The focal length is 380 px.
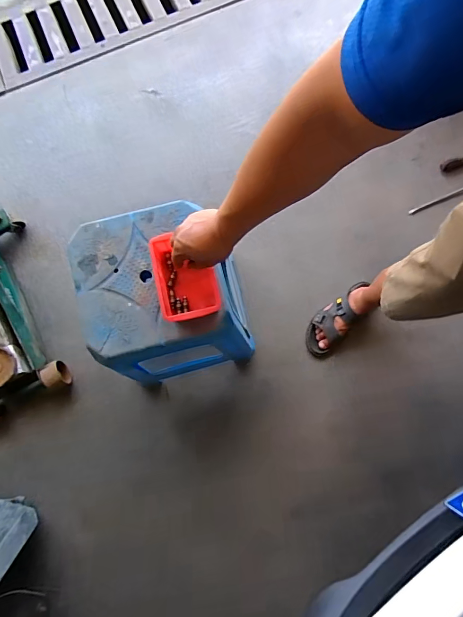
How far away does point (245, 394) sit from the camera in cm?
116.0

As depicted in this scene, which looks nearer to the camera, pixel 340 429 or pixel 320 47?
pixel 340 429

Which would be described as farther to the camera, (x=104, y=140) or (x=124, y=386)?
(x=104, y=140)

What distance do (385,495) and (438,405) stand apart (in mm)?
309

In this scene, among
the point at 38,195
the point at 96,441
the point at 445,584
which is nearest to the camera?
the point at 445,584

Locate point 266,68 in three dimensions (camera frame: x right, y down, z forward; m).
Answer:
(0.124, -0.844, 1.327)

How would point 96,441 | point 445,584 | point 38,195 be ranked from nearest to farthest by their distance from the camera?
point 445,584
point 96,441
point 38,195

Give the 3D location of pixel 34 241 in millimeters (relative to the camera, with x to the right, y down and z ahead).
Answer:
(-651, -222, 1271)

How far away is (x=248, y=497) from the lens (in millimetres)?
1093

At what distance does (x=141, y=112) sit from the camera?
1306 millimetres

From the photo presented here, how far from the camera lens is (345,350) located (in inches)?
44.91

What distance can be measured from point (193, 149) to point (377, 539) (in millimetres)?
1316

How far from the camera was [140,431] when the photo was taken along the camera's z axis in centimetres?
114.6

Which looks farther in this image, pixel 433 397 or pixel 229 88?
pixel 229 88

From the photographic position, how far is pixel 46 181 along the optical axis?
1.308 meters

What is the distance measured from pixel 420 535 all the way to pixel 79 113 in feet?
4.990

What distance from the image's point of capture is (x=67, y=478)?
1.110m

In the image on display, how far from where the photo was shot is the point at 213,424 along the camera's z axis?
1.154 m

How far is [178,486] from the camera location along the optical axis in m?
1.108

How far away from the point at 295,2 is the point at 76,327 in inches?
55.72

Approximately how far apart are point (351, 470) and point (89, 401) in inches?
31.45

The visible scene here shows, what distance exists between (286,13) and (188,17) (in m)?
0.359

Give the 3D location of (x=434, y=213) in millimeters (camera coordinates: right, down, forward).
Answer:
(668, -312, 1229)
